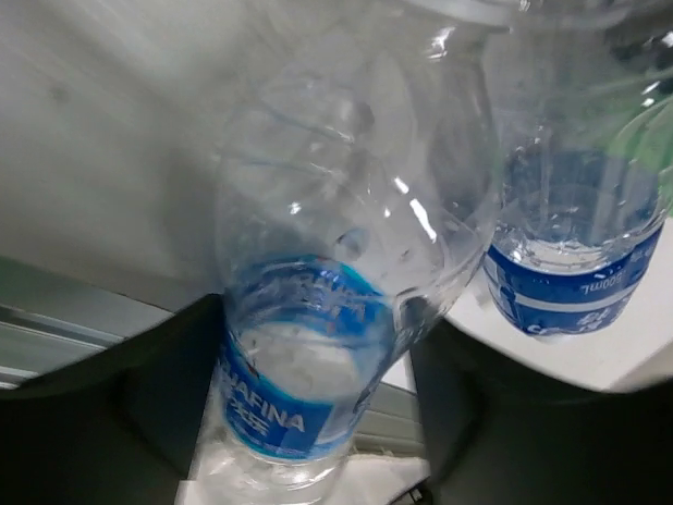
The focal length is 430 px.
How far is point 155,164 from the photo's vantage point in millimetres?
111

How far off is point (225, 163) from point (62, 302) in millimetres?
66

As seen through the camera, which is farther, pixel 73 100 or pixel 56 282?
pixel 56 282

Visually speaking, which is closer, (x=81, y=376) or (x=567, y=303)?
(x=81, y=376)

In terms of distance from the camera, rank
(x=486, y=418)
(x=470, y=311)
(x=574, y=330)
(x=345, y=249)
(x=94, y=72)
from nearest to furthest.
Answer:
(x=486, y=418) → (x=94, y=72) → (x=345, y=249) → (x=574, y=330) → (x=470, y=311)

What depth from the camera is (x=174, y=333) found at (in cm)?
10.2

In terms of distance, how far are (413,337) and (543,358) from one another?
1.150 ft

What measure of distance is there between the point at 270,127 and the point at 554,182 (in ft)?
0.34

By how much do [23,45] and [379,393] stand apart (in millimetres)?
263

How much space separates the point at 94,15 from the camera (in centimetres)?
8.4

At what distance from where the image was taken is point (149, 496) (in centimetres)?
8.7

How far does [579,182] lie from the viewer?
15.3cm

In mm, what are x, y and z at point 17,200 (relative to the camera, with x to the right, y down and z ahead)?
(-77, -13, 101)

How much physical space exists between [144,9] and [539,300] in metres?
0.16

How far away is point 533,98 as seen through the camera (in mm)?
154

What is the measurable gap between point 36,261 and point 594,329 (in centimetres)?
20.9

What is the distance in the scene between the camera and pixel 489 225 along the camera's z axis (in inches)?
6.73

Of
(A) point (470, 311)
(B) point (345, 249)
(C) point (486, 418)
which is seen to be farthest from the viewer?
(A) point (470, 311)

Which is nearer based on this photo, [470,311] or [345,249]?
[345,249]

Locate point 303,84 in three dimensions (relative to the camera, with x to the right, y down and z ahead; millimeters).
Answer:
(-9, -45, 115)

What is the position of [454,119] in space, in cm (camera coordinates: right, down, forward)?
(4.0, -4.5, 14.6)

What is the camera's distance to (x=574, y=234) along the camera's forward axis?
153 mm

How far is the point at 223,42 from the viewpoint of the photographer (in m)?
0.10
